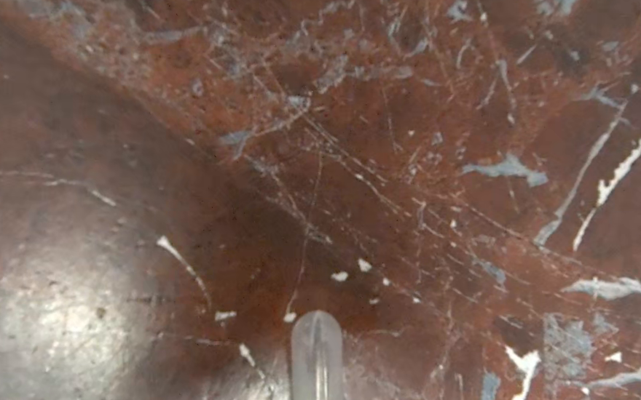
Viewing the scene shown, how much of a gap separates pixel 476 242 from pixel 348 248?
3.2 cm

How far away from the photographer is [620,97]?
119 millimetres

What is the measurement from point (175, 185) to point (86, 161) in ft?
0.060

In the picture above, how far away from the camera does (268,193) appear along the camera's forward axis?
0.357 feet

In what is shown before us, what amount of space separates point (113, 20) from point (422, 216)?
0.078 metres

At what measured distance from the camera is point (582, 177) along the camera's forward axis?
0.398 feet

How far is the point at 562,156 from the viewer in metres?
0.119

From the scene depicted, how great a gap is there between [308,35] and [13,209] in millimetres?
69

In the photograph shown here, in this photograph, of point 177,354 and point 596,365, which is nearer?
point 177,354

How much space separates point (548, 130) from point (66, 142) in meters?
0.108

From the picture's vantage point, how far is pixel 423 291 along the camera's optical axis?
0.120 meters

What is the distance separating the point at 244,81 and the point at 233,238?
32mm

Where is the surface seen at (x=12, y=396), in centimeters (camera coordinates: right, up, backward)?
(-6.6, -3.9, -10.7)

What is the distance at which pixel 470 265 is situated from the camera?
0.121m

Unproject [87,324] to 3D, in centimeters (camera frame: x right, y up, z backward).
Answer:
(-5.0, -2.5, -10.7)

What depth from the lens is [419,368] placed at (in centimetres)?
12.3

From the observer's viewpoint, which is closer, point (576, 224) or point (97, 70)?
point (97, 70)

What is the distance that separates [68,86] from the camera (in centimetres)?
9.8

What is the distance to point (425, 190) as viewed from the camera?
0.115 m

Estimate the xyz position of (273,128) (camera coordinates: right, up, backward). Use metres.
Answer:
(-0.010, 0.015, -0.106)
